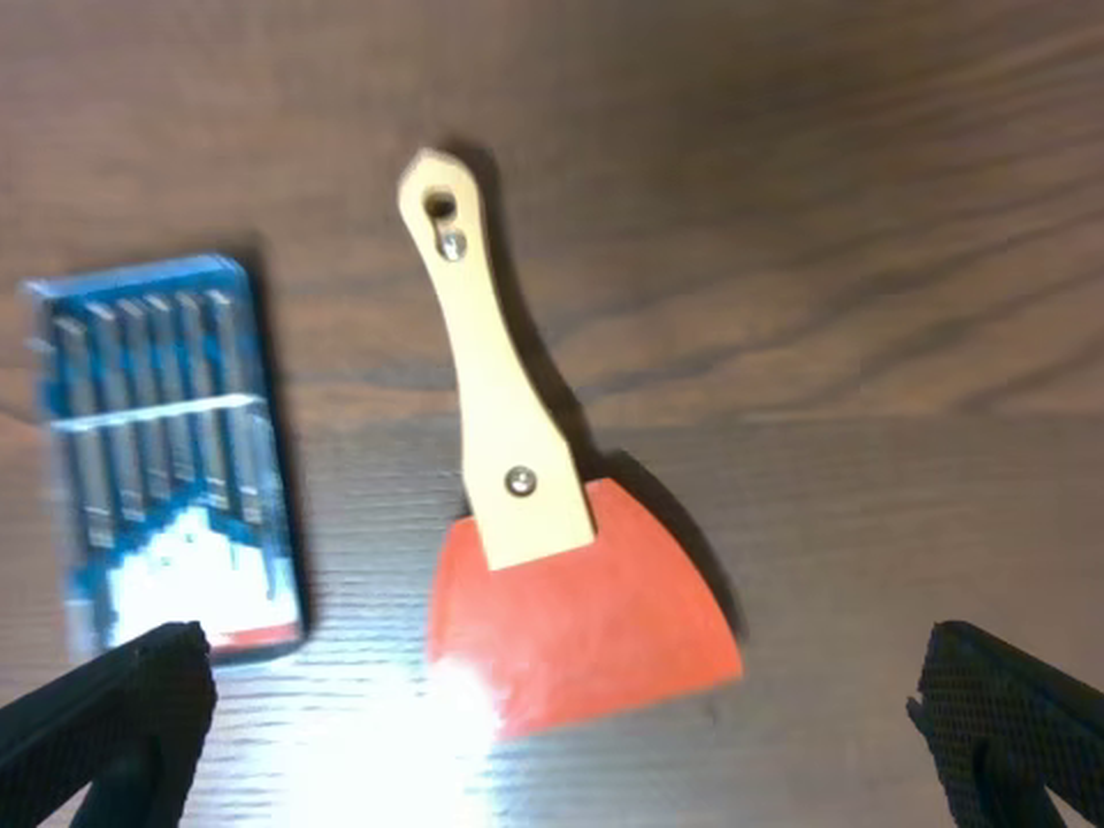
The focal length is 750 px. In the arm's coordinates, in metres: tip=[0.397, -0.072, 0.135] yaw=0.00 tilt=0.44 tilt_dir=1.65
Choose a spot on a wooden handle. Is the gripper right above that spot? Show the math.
Wooden handle: pixel (523, 484)
Spot straight below the gripper: (576, 532)
Offset right in the picture ~ -0.016 m
Offset up in the picture ~ 0.014 m
Picture right, in the arm's axes = (cos(yaw), sin(yaw)) = (cos(0.00), sin(0.00)) = (1.000, 0.000)
Picture up, in the arm's axes = (-sin(yaw), cos(yaw)) = (0.000, 1.000)
Move = offset right * picture right + offset up * picture up = -0.016 * (1.000, 0.000) + 0.014 * (0.000, 1.000) = (-0.016, 0.014) m
Goal = tip + move = (0.397, -0.072) + (-0.016, 0.014) = (0.381, -0.058) m
Distance to move = sqrt((-0.016)**2 + 0.014**2) = 0.021 m
Lined up (within 0.02 m)? 0.021 >= 0.02, so no
